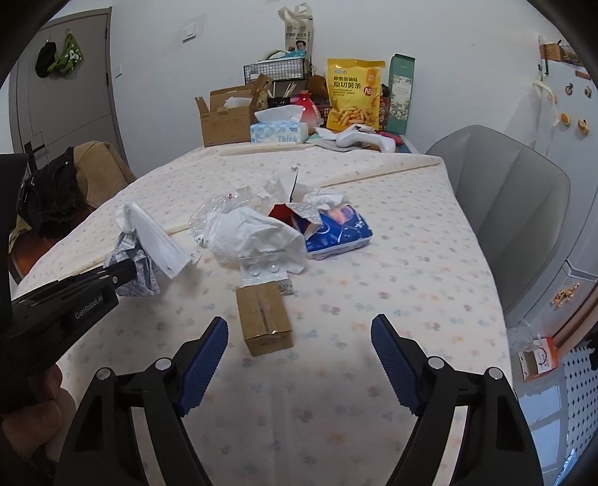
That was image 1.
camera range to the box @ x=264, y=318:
0.148 m
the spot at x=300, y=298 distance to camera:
0.192 m
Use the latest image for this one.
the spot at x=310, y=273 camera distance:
0.213 m
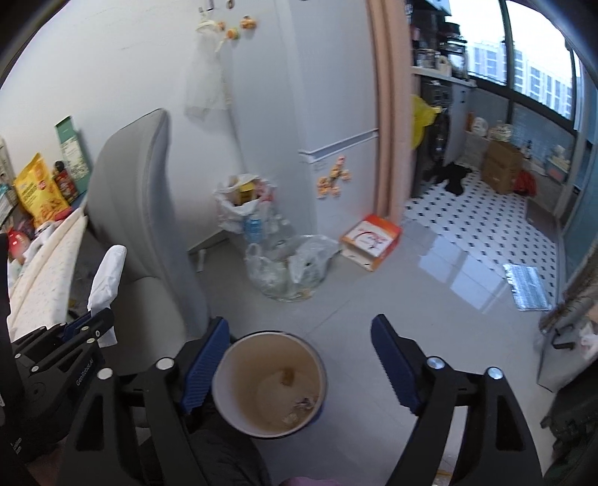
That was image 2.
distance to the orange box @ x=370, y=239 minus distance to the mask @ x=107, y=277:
0.922 m
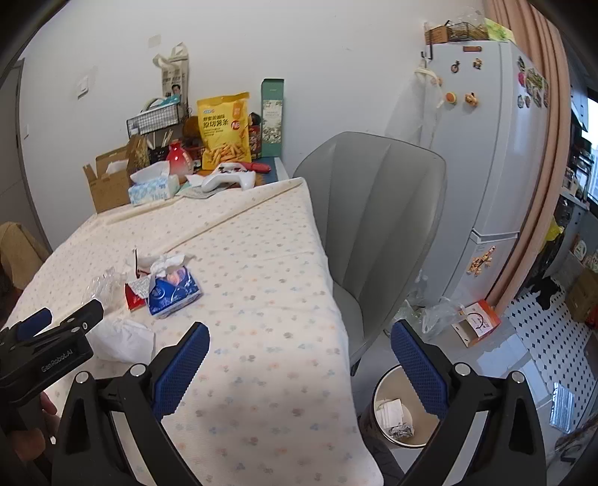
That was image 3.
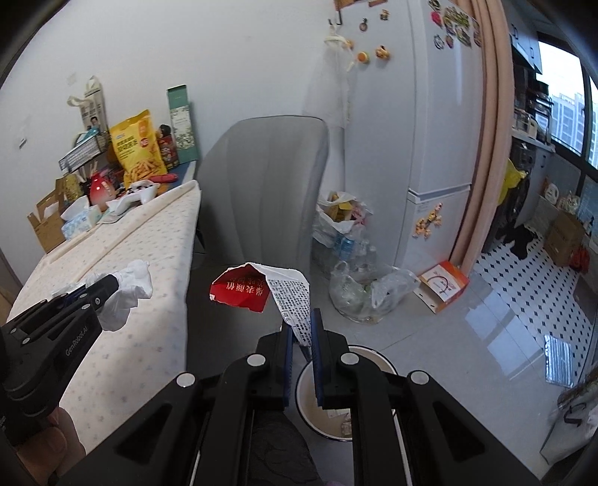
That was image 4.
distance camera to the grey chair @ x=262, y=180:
0.579 m
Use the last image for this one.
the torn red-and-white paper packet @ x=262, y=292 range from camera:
0.174 m
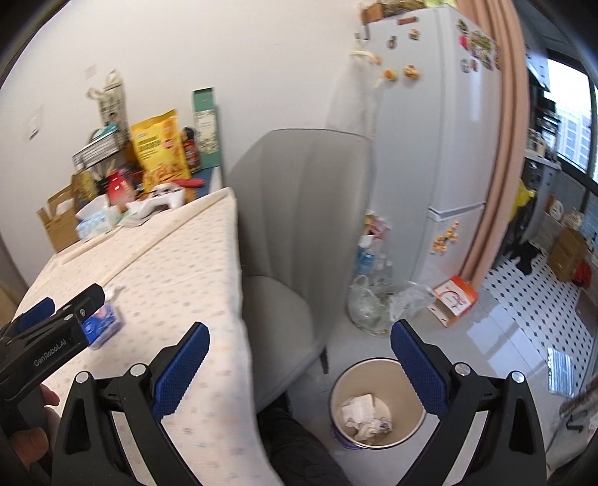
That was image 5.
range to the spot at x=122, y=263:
0.356 m
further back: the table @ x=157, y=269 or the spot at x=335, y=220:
the spot at x=335, y=220
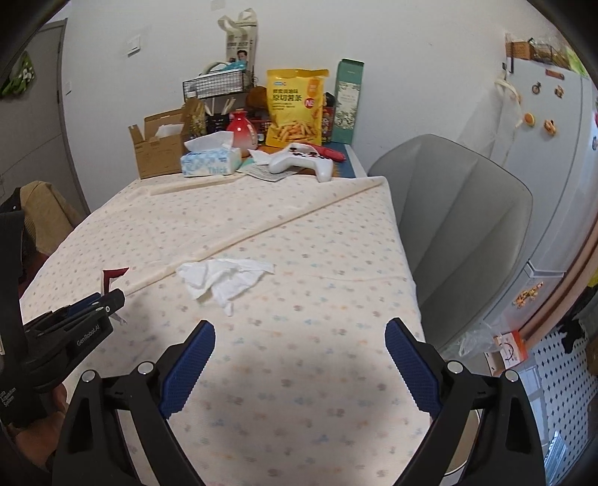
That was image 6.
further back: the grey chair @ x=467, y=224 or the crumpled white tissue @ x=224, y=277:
the grey chair
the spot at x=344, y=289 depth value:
0.274 m
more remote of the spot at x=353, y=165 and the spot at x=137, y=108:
the spot at x=137, y=108
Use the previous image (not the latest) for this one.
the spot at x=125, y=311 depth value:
0.274 m
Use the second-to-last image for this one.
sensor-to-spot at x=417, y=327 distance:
1.032 m
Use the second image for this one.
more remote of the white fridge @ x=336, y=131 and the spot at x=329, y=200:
the spot at x=329, y=200
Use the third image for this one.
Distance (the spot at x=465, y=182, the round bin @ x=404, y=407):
0.911 m
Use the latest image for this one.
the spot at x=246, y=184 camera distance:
0.474 m
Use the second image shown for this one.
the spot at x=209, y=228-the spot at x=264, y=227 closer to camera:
the spot at x=264, y=227
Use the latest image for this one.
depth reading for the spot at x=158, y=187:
0.436 m
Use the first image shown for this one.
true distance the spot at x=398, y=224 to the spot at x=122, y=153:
1.983 m
